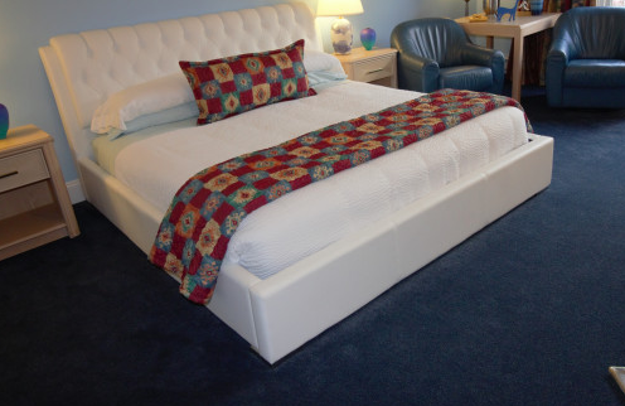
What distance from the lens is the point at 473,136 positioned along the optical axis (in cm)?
247

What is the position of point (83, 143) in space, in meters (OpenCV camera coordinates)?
(-1.37, -0.37, 3.26)

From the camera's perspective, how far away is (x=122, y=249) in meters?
2.98

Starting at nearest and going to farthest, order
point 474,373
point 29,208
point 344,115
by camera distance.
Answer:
1. point 474,373
2. point 344,115
3. point 29,208

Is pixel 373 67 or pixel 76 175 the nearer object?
pixel 76 175

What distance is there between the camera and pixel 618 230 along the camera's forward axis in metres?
2.55

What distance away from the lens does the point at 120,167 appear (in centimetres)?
277

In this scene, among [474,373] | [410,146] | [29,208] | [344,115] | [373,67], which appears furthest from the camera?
[373,67]

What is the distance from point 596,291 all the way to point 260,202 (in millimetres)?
1473

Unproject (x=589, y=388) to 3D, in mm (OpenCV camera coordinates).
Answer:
(933, 624, 1711)

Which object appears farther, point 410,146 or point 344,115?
point 344,115

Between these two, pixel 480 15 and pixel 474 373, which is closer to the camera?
pixel 474 373

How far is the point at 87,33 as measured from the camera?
10.4ft

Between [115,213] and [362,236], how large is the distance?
5.20 feet

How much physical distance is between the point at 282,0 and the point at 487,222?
8.02 ft

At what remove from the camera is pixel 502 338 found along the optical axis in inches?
77.7

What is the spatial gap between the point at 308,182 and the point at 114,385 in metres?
1.03

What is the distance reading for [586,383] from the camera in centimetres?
173

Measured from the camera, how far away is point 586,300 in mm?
2097

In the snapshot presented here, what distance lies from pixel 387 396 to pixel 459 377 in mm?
265

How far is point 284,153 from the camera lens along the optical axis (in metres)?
2.29

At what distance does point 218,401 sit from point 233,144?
1190 millimetres

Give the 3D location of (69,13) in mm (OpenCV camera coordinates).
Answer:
(-1448, -1147, 3178)
